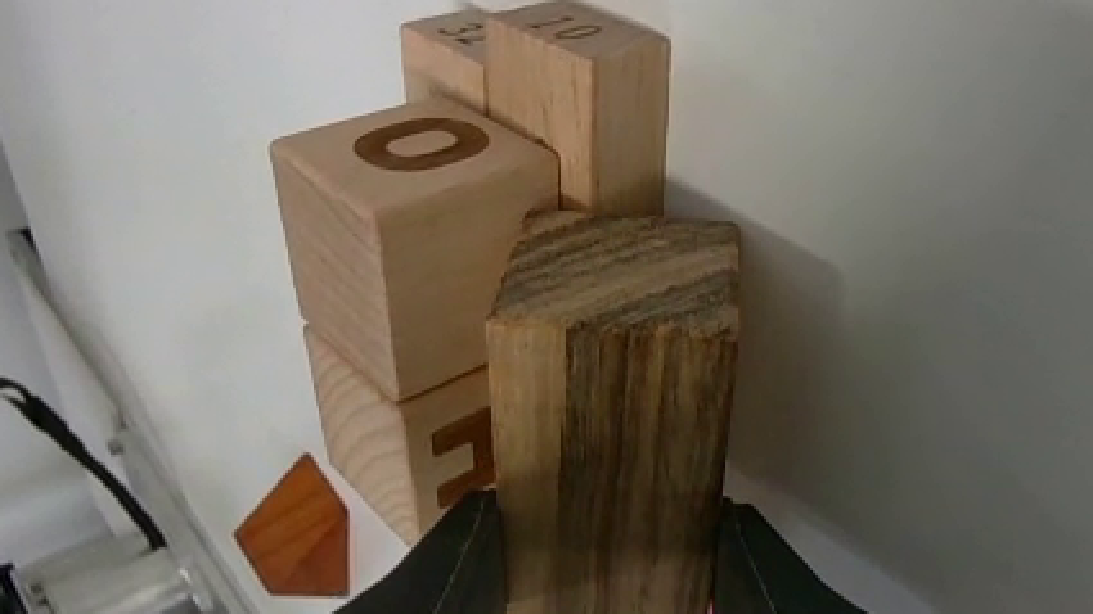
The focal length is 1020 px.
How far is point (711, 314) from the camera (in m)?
0.120
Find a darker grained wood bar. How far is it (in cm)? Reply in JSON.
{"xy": [615, 314], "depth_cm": 11.9}
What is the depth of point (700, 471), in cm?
12.8
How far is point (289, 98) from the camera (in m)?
0.240
